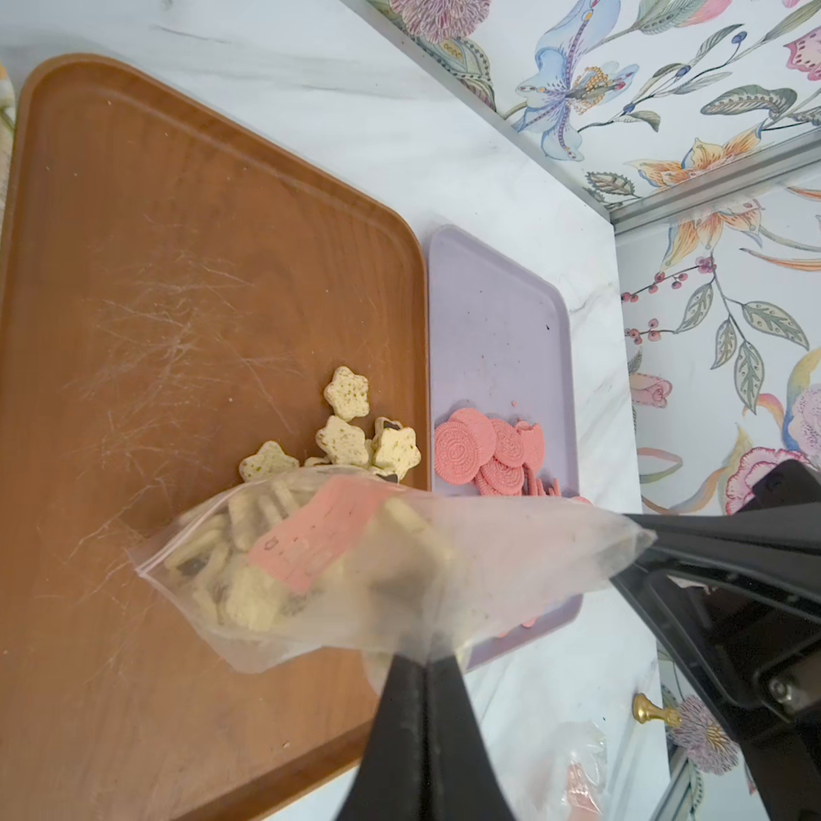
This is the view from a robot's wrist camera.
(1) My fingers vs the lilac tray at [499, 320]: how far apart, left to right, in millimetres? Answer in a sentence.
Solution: Measured sideways from the fingers, the position of the lilac tray at [499, 320] is 64mm to the right.
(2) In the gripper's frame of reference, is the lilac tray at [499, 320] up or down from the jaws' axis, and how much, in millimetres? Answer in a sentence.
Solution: The TCP, moving up or down in the gripper's frame to center on the lilac tray at [499, 320], needs to go 39mm down.
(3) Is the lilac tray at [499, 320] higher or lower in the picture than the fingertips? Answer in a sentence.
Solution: The lilac tray at [499, 320] is higher in the picture.
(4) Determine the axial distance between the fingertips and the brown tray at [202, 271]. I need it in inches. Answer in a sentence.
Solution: For the fingertips to be even with the brown tray at [202, 271], the arm must advance 6.4in.
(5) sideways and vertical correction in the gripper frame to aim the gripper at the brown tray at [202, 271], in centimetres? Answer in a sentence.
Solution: The sideways and vertical offset from the gripper's axis to the brown tray at [202, 271] is 10.8cm to the left and 3.9cm up.
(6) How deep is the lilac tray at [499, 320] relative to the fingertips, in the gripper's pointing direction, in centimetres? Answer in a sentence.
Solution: The lilac tray at [499, 320] lies ahead of the gripper tips, along the gripper axis, by 33.5cm.
